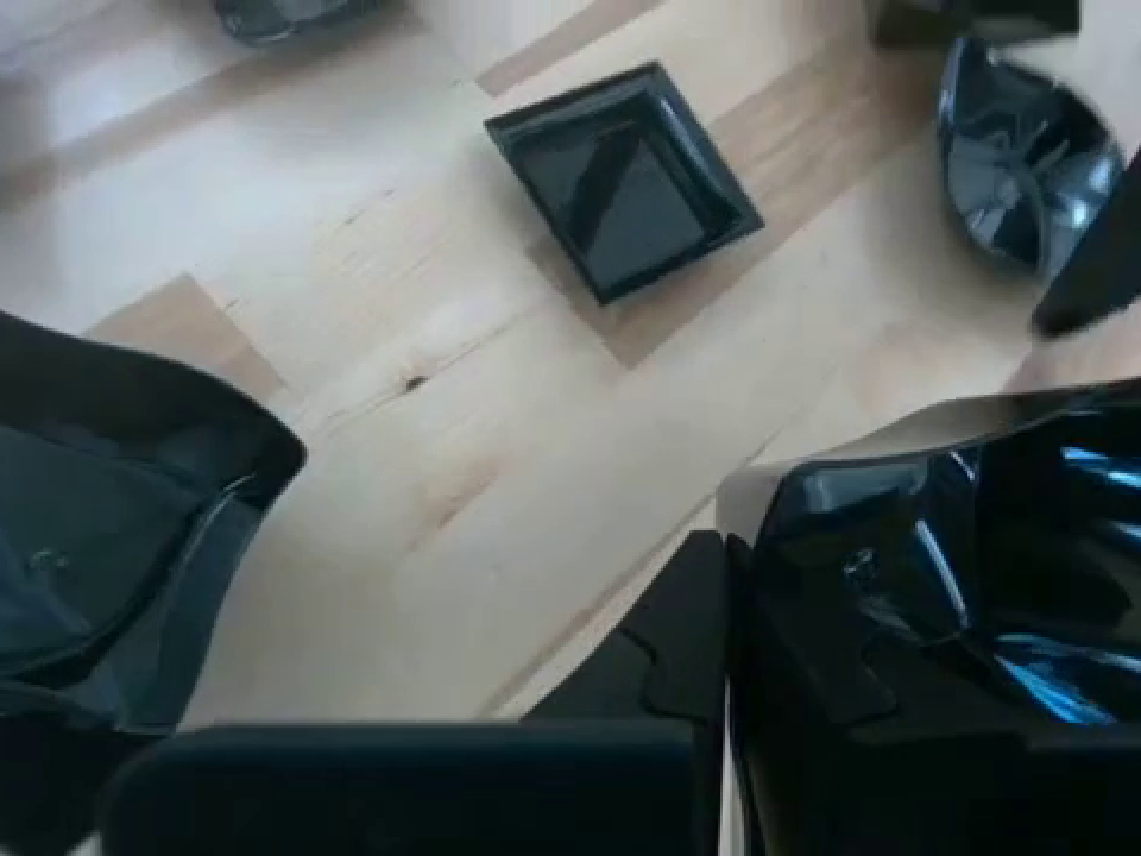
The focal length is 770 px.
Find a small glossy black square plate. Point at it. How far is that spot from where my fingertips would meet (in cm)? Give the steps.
Where the fingertips would meet: at (726, 566), depth ≈ 10.9 cm
Small glossy black square plate: at (612, 155), depth ≈ 22.4 cm
Ahead = object depth - fingertip depth = 22.4 - 10.9 = 11.5 cm
Right of the fingertips ≈ -2.2 cm
Down from the fingertips ≈ -10.0 cm
Total distance = sqrt(ahead^2 + right^2 + down^2) = sqrt(11.5^2 + (-2.2)^2 + (-10.0)^2) = 15.4 cm
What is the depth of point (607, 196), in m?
0.222
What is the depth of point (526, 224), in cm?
22.4
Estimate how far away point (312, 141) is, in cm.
21.0
